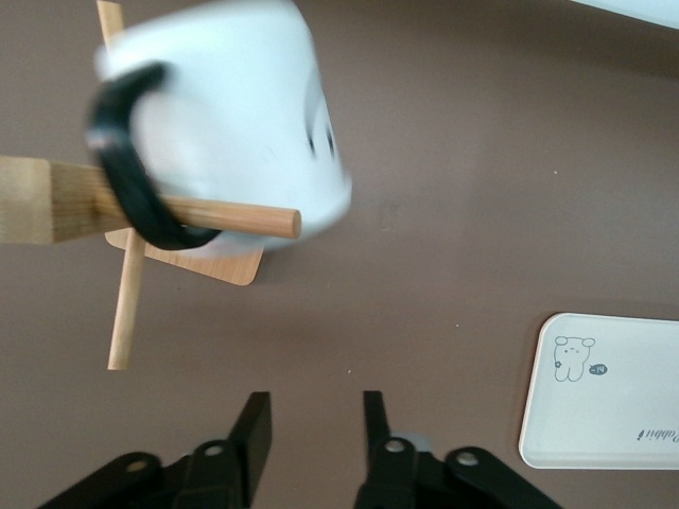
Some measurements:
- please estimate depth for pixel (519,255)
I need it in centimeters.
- 51.4 cm.
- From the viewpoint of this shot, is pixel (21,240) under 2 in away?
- No.
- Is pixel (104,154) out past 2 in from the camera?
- Yes.
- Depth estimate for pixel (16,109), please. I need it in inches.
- 16.0 in.
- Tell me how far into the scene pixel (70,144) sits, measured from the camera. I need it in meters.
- 0.418 m.
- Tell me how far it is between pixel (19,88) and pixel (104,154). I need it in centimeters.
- 40.1 cm.
